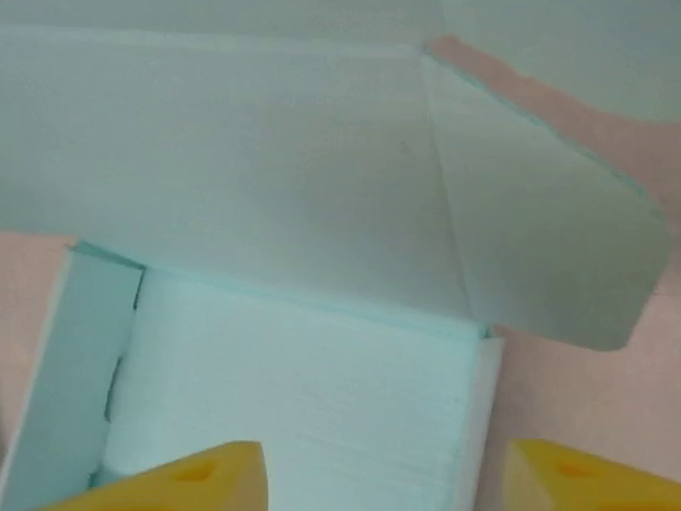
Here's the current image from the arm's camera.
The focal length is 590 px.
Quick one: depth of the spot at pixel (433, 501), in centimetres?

19.8 centimetres.

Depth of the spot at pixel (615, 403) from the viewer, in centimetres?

18.2 centimetres.

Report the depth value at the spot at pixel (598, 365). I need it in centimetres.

18.5 centimetres.

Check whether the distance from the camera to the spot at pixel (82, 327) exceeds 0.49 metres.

No.

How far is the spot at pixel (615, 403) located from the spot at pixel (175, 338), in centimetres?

16.4 centimetres.

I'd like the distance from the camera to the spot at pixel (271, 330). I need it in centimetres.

22.6 centimetres.

